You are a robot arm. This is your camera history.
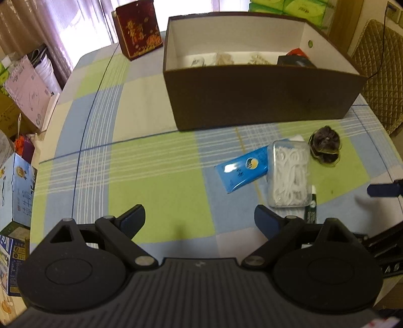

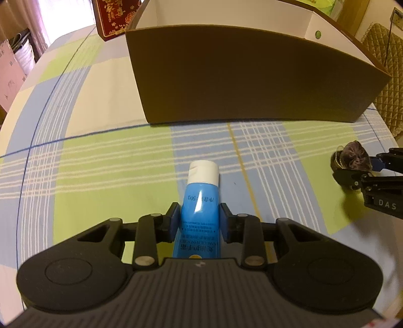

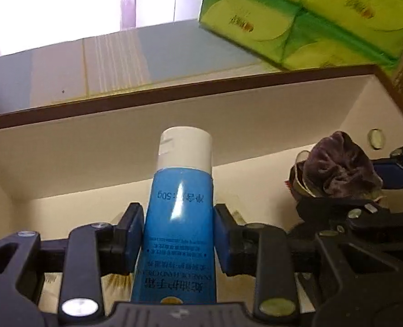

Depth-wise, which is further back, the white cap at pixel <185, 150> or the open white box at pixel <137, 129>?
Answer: the open white box
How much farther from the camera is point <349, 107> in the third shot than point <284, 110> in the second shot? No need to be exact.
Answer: 10 cm
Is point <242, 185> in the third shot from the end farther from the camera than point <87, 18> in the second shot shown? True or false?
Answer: false
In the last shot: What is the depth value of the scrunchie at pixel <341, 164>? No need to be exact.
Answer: roughly 18 cm
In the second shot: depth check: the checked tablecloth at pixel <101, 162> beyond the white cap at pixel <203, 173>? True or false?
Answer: true
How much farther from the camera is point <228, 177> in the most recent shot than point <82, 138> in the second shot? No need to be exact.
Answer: 12 cm
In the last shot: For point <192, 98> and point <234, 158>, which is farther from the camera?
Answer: point <234, 158>
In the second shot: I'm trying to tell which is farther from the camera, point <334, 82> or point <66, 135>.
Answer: point <66, 135>
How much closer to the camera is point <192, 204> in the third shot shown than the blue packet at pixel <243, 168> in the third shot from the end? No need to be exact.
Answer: 12 cm
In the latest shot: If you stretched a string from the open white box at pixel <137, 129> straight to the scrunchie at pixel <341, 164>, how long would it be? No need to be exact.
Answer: roughly 14 cm
